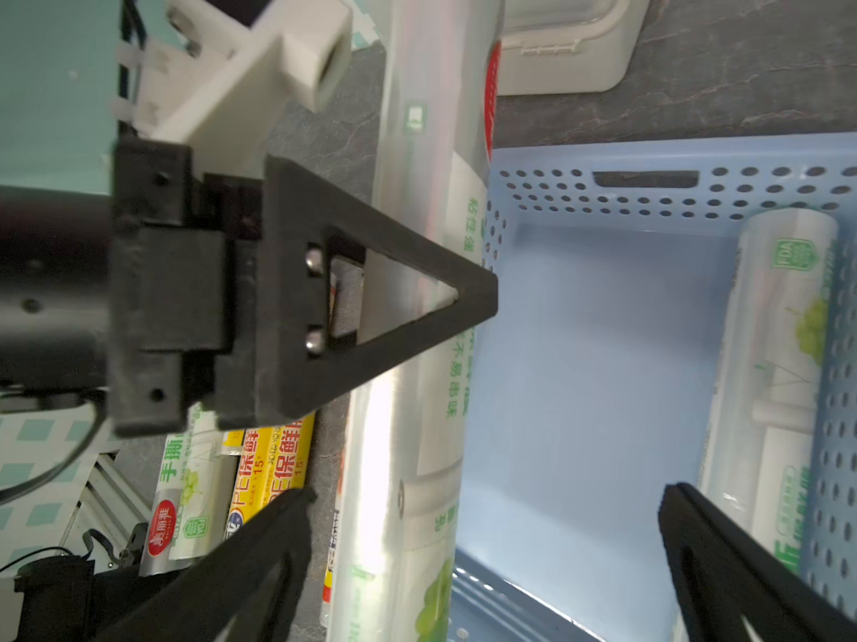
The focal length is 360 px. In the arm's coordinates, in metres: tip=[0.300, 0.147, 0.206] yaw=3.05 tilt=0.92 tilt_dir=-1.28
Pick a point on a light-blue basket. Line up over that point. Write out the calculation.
Light-blue basket: at (610, 261)
Spot straight below the gripper: (602, 484)
Gap right in the picture ≈ 0.024 m
Gap up in the picture ≈ 0.161 m
Picture right, in the arm's axes = (cos(yaw), sin(yaw)) = (cos(3.05), sin(3.05)) = (-0.996, 0.091)
Picture up, in the arm's axes = (-sin(yaw), cos(yaw)) = (-0.091, -0.996)
Move = gap right × picture right + gap up × picture up = 0.024 × (-0.996, 0.091) + 0.161 × (-0.091, -0.996) = (-0.039, -0.158) m
Target = tip + move = (0.300, 0.147) + (-0.039, -0.158) = (0.261, -0.011) m
Length of the move = √((-0.039)² + (-0.158)²) = 0.163 m
Lined up already (within 0.02 m)? 0.163 ≥ 0.02, so no
